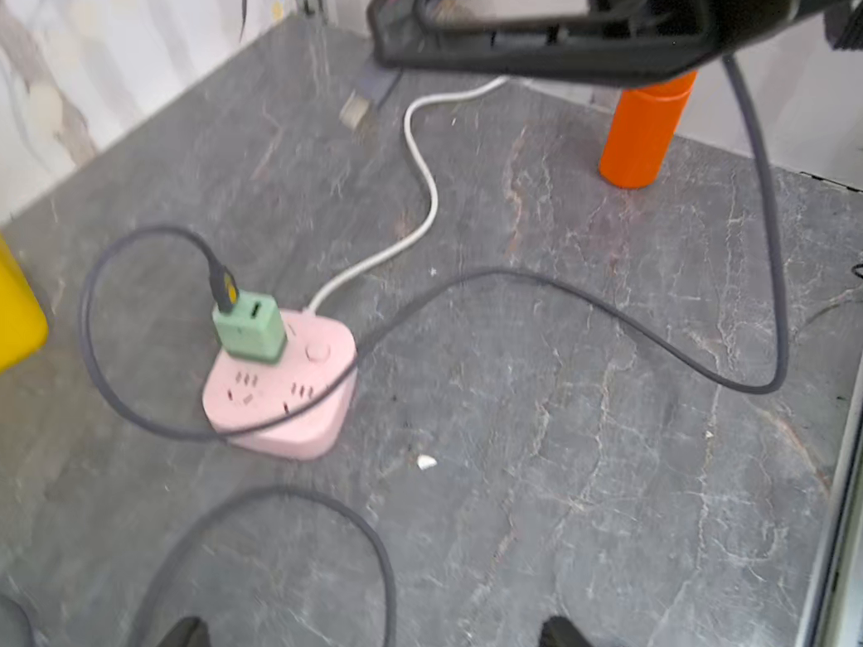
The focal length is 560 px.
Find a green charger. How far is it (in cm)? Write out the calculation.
Location: (252, 327)
Edge pixels: (212, 318), (286, 334)
Apparent size = sqrt((286 - 212)^2 + (334 - 318)^2) = 76 px
Real size: about 5.1 cm
Distance = focal length * real size / apparent size = 560 * 5.1 / 76 = 37.6 cm
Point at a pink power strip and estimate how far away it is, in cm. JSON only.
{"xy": [287, 400], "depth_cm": 37.9}
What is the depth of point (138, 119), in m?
0.672
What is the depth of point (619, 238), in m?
0.490
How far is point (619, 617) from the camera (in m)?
0.323
